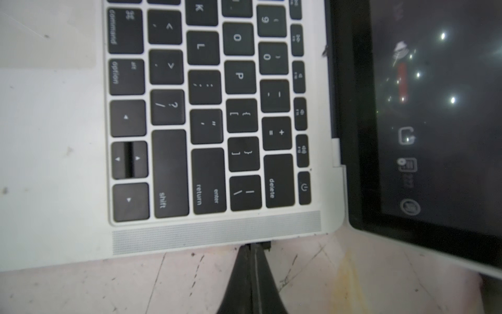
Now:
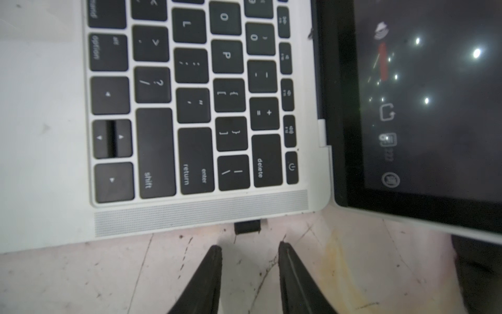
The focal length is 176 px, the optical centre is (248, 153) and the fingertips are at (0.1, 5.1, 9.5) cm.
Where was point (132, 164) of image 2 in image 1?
[148, 185]
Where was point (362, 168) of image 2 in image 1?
[379, 192]
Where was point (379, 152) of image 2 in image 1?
[398, 176]
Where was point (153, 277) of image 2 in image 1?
[166, 294]
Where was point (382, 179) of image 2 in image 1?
[400, 205]
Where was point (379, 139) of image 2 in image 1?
[397, 163]
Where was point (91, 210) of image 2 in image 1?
[109, 229]
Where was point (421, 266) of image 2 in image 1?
[442, 291]
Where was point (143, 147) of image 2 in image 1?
[158, 168]
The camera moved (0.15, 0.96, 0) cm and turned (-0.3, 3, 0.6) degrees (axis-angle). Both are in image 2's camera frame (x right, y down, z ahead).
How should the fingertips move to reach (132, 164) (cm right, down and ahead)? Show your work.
Match in image 1: (148, 185)
Lens distortion: small
With the camera's turn undone = (148, 185) rotated by (0.3, -3, -0.6) degrees = (136, 186)
Shift in y = 186 - 164 = 22 px
Pixels from centre = 186 - 153 = 33 px
Depth = (focal length × move down - pixels from centre × move ahead) / shift = (176 × 0.96 - 33 × 0) / 22 = (168.96 - 0) / 22 = 168.96 / 22 = 7.7 cm
Right of the camera = (x - centre x) × depth / focal length = (132 - 248) × 7.7 / 176 = -5.1 cm
Down from the camera = (y - centre y) × depth / focal length = (164 - 153) × 7.7 / 176 = 0.5 cm
Offset = (right, down, depth) - fingertips = (-5.1, 0.5, 7.7) - (0.1, 5.1, 9.5) = (-5.2, -4.6, -1.8) cm
Would closing now pinch that exact spot? no
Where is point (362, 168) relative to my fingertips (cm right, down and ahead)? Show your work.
Match in image 1: (379, 192)
Lens distortion: small
With the camera's turn undone = (379, 192) rotated by (0.3, -3, -0.6) degrees = (365, 188)
Shift in y = 188 - 168 = 20 px
Pixels from centre = 188 - 153 = 35 px
Depth = (focal length × move down - pixels from centre × move ahead) / shift = (176 × 0.96 - 35 × 0) / 20 = (168.96 - 0) / 20 = 168.96 / 20 = 8.4 cm
Right of the camera = (x - centre x) × depth / focal length = (362 - 248) × 8.4 / 176 = 5.4 cm
Down from the camera = (y - centre y) × depth / focal length = (168 - 153) × 8.4 / 176 = 0.7 cm
Offset = (right, down, depth) - fingertips = (5.4, 0.7, 8.4) - (0.1, 5.1, 9.5) = (5.3, -4.4, -1.1) cm
Would closing now pinch that exact spot? no
